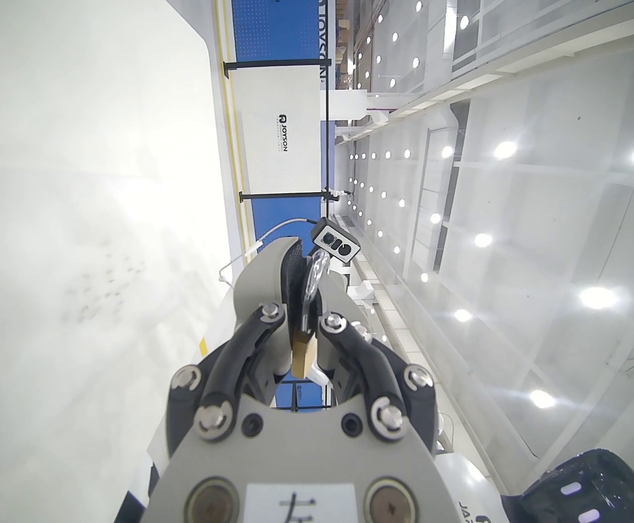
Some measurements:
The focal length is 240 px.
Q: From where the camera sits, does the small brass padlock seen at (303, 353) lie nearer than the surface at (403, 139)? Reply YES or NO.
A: YES.
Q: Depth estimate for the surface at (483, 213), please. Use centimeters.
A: About 473.4 centimeters from the camera.
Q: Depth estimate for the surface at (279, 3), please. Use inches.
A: 86.0 inches from the camera.
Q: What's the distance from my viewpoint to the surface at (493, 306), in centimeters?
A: That's 463.4 centimeters.
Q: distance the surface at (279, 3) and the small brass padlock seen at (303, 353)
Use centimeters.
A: Looks like 335.6 centimeters.
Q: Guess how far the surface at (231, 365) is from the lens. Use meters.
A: Approximately 0.075 meters.
